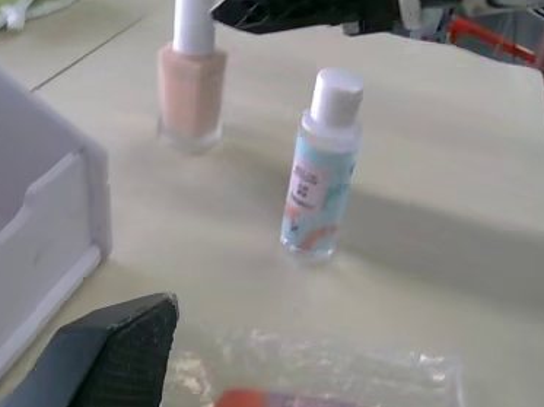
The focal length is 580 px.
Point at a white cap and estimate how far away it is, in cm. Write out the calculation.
Pixel: (194, 31)
Edge pixels: (175, 12), (210, 14)
Span in pixels = √((210 - 175)² + (14 - 12)²) = 35 px
Actual span ≈ 2.1 cm
Depth = focal length × actual span / span in pixels = 580 × 2.1 / 35 = 34.8 cm
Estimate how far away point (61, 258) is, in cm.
25.6
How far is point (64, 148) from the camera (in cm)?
25.3
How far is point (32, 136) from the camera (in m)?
0.25
